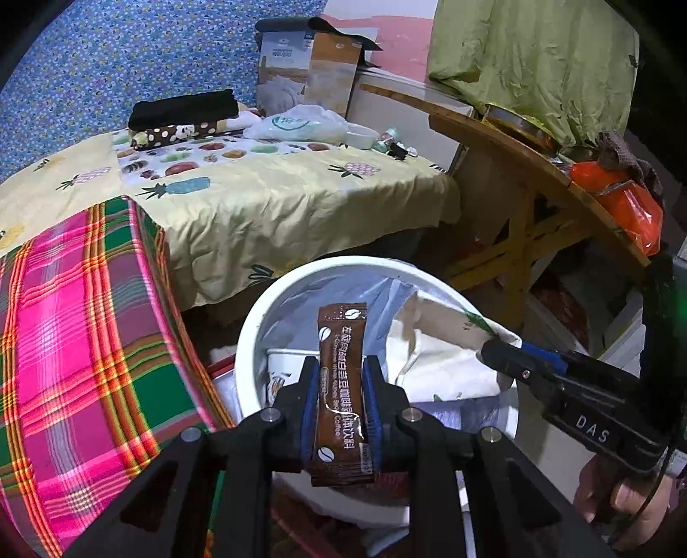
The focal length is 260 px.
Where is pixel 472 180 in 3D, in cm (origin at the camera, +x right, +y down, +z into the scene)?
(53.0, -46.4, 89.4)

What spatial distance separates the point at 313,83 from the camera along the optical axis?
0.83m

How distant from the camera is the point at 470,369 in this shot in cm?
15.1

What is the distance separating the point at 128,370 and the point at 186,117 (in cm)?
94.6

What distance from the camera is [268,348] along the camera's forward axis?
206 millimetres

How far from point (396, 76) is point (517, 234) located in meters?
0.97

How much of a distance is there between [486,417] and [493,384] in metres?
0.08

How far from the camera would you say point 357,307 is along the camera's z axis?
0.14 m

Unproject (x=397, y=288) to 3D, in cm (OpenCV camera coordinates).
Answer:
(6.3, -0.9, 28.4)

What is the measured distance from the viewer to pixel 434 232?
1101mm

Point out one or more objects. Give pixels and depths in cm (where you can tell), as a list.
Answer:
- plaid-covered bed (86, 326)
- brown coffee sachet (341, 386): 10.8 cm
- white trash bin (247, 344): 17.2 cm

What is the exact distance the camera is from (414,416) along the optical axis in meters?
0.08

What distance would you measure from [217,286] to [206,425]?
0.42 m

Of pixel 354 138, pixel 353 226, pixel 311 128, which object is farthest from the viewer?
pixel 354 138

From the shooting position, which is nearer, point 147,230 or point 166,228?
point 147,230

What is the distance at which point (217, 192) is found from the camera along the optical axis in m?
0.47

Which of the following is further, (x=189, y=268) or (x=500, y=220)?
(x=500, y=220)

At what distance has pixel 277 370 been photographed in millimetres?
196
